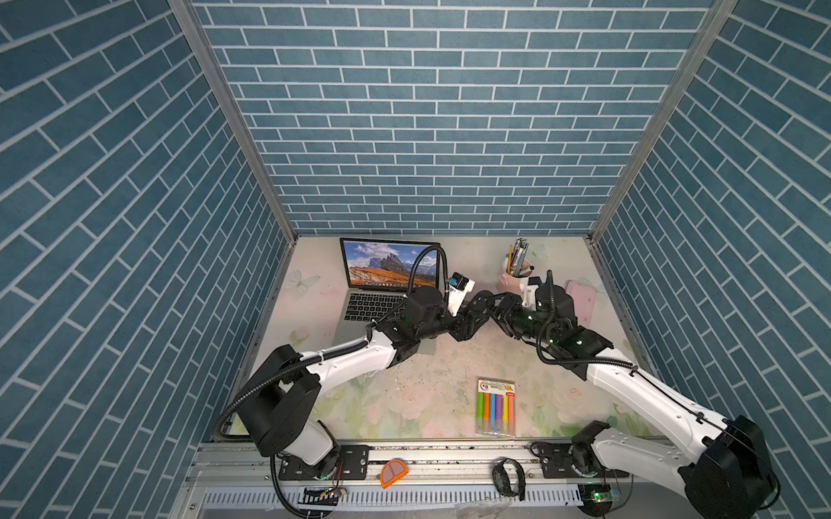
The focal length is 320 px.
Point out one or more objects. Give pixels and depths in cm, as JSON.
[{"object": "orange tool on rail", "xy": [395, 470], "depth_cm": 71.3}, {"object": "white fabric butterfly decoration", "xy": [296, 275], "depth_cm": 111.6}, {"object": "aluminium mounting rail", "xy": [452, 474], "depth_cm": 74.5}, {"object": "black wristwatch on rail", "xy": [499, 474], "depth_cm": 70.4}]
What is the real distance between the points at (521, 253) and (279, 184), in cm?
84.0
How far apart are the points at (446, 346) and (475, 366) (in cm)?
10.1
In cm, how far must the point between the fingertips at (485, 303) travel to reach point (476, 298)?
2.6
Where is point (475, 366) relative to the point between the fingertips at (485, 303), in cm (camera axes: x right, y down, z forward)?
-1.2, 19.3, 11.4
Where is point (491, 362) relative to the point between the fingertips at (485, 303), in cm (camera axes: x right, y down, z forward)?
3.9, 18.5, 12.7
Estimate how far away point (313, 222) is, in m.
1.23
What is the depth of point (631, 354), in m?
0.95
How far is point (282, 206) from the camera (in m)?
1.15
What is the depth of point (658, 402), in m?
0.47
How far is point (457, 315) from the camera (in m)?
0.71
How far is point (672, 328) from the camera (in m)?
0.89
